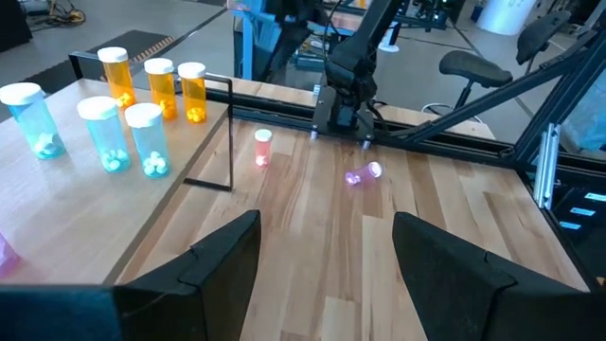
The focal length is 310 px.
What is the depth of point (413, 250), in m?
0.091
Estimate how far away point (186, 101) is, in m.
0.328
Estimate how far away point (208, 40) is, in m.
3.257
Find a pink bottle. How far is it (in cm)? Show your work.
Location: (371, 170)
Endpoints: (347, 181), (381, 167)
Apparent size = √((381 - 347)² + (181 - 167)²) = 37 px
Actual size ≈ 6.6 cm
Depth = focal length × actual size / apparent size = 310 × 6.6 / 37 = 55.3 cm
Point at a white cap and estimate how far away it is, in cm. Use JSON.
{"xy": [112, 55], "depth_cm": 31.5}
